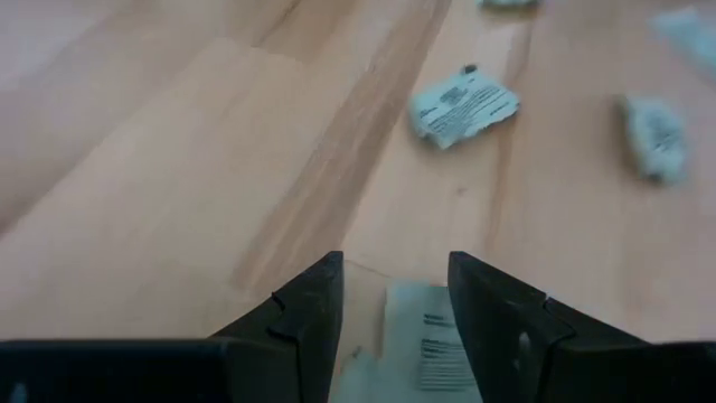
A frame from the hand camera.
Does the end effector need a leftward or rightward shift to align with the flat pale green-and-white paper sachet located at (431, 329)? Right.
